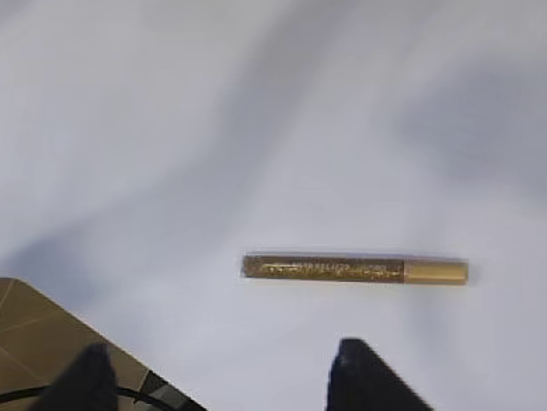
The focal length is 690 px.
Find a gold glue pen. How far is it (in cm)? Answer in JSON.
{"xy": [355, 268], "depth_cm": 39.5}
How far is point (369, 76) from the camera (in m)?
0.416
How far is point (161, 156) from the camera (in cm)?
46.4
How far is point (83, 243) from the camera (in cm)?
48.2
